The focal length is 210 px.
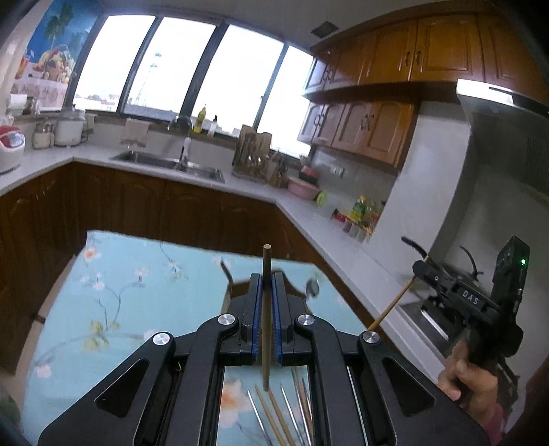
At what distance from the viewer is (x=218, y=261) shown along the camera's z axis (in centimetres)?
61.2

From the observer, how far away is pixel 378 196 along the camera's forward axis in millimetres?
1196

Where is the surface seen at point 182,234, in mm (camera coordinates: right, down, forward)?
(-512, 58, 1241)

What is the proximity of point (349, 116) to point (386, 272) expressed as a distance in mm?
990

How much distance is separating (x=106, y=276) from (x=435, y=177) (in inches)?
45.53

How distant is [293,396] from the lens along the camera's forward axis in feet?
0.93

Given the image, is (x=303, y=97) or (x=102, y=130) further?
(x=303, y=97)

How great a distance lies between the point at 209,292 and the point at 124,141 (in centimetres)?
156.1

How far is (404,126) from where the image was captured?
2.508 ft

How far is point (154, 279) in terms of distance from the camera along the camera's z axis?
0.44m

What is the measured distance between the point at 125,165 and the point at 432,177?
5.170ft

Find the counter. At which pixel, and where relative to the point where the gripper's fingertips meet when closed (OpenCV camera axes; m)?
(94, 156), offset (-1.106, -0.480, 0.858)

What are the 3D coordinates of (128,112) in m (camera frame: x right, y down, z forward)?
(-1.154, -0.949, 1.330)

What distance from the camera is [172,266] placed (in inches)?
20.06

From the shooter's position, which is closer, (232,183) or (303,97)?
(232,183)

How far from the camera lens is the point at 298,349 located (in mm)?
69

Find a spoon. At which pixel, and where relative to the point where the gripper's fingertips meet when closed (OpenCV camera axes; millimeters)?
[312,287], offset (155, 170, 526)

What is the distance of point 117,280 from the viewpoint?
382mm

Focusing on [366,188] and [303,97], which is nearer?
[366,188]
